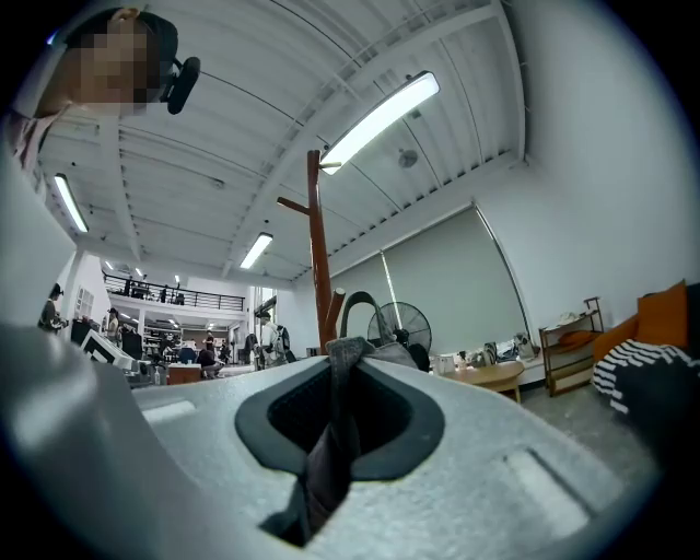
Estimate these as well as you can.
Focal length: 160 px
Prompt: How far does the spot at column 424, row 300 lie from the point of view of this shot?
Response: 2.44 m.

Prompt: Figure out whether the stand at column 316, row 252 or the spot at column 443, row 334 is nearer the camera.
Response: The stand at column 316, row 252.

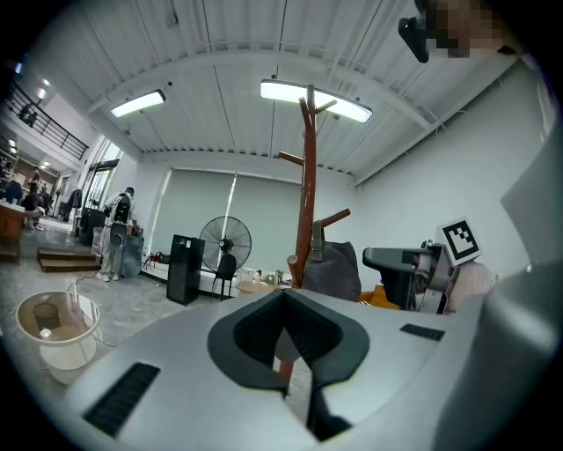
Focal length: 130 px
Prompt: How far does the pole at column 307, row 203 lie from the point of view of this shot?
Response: 0.29 m.

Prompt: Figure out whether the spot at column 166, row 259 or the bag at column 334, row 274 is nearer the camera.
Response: The bag at column 334, row 274.

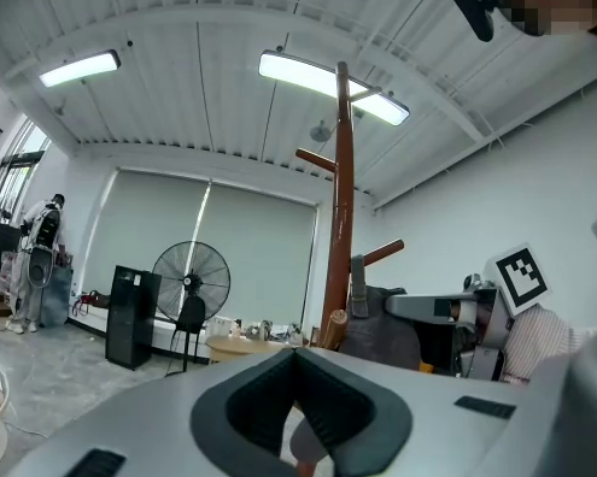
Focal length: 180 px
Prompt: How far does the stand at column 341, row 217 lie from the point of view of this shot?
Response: 0.27 m.

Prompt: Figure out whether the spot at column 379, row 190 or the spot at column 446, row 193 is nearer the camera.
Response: The spot at column 446, row 193.

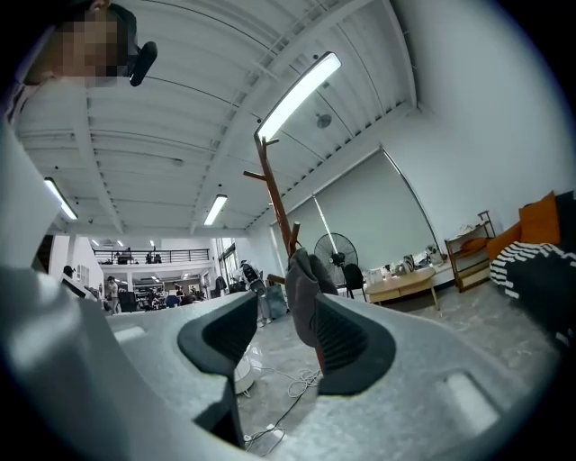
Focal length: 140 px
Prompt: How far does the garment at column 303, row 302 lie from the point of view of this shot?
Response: 0.28 m.

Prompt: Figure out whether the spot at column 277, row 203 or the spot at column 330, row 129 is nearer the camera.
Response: The spot at column 277, row 203.

